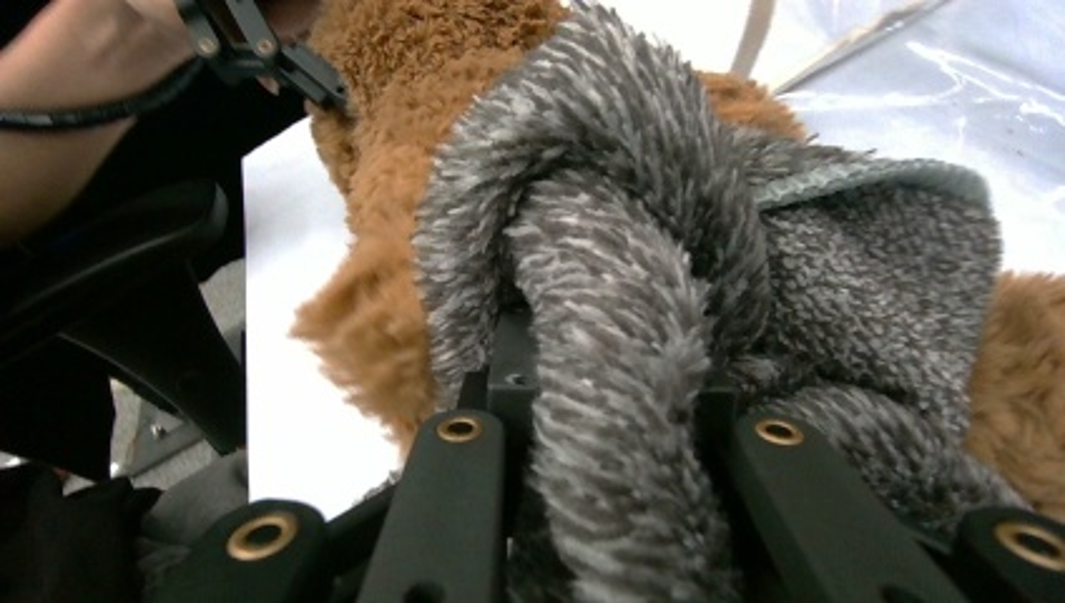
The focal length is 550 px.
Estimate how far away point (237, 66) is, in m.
0.22
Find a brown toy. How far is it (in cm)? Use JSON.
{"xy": [420, 54], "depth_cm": 19.3}
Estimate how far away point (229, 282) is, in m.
1.60
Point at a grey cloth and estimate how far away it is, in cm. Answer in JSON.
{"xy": [707, 247], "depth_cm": 8.8}
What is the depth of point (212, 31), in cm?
21.8
